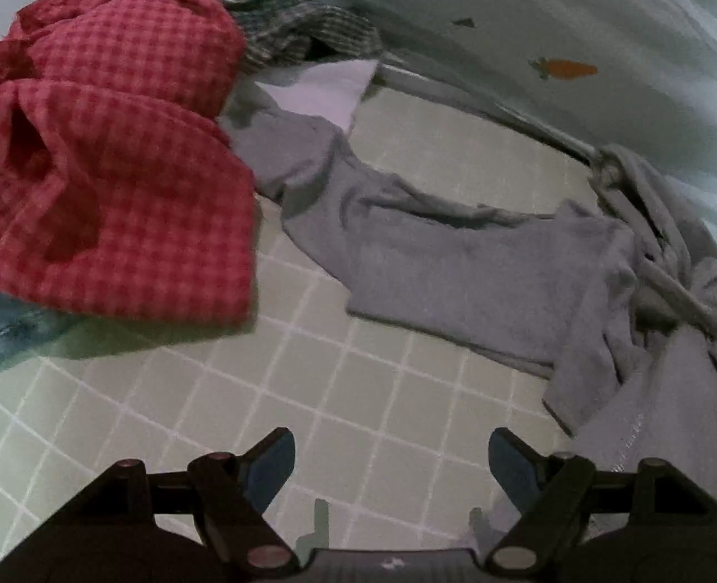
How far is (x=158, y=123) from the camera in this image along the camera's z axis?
236 mm

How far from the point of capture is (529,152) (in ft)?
1.39

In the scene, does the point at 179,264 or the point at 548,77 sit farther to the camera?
the point at 548,77

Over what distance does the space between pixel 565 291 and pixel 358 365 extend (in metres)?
0.18

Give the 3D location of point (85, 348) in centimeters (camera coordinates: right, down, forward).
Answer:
(-18.2, 3.2, 23.4)

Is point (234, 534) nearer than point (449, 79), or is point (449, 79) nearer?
point (234, 534)

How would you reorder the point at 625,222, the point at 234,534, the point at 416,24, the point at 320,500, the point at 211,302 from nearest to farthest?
the point at 234,534 → the point at 320,500 → the point at 211,302 → the point at 625,222 → the point at 416,24

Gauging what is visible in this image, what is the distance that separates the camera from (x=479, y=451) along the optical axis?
0.23 metres

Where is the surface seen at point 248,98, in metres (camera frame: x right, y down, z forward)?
(-0.109, -0.191, 0.373)

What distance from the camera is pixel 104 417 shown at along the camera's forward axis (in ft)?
0.69

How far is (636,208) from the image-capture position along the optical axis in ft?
1.18

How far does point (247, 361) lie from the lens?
9.71 inches

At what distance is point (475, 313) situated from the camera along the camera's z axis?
0.29m

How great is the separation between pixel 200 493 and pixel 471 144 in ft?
1.36

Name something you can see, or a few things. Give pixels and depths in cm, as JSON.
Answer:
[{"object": "grey garment", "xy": [476, 266], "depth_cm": 31.3}]

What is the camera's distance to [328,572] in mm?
54

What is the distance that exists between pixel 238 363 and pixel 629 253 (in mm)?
325

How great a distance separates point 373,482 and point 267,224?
19.9cm
